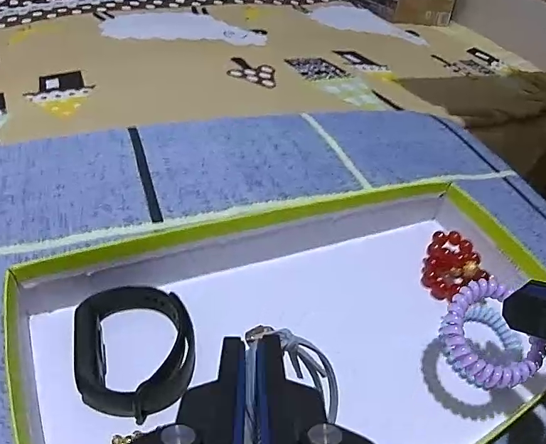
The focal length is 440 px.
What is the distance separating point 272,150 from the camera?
13.33 inches

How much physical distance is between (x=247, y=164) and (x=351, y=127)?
12.6cm

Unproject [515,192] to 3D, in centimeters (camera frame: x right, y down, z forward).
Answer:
(22.1, -2.8, 35.5)

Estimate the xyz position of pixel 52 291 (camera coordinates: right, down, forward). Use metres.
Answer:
(-0.106, 0.033, 0.190)

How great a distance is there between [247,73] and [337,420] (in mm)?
578

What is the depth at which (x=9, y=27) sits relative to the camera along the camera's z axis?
2.547 feet

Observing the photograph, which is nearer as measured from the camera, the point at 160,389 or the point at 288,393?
the point at 288,393

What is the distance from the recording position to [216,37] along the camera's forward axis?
0.806 metres

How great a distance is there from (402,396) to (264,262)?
105 mm

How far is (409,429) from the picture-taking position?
0.176m

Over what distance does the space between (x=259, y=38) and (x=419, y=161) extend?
57.8cm

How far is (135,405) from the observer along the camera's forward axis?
0.511ft

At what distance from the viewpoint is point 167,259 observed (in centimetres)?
21.5

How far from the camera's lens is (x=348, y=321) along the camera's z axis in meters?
0.221

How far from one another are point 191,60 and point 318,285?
55.9 cm

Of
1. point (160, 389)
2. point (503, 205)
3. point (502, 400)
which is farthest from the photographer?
point (503, 205)

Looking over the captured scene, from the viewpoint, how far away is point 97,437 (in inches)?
6.00

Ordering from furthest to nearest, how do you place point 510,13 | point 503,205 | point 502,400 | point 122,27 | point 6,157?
1. point 510,13
2. point 122,27
3. point 503,205
4. point 6,157
5. point 502,400

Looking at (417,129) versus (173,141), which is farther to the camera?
(417,129)

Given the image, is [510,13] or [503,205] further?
[510,13]

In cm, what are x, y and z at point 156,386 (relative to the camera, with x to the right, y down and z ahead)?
(-4.5, 6.5, 16.0)

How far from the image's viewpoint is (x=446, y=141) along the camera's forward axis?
0.405 m

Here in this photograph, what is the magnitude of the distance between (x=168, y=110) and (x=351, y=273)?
370mm
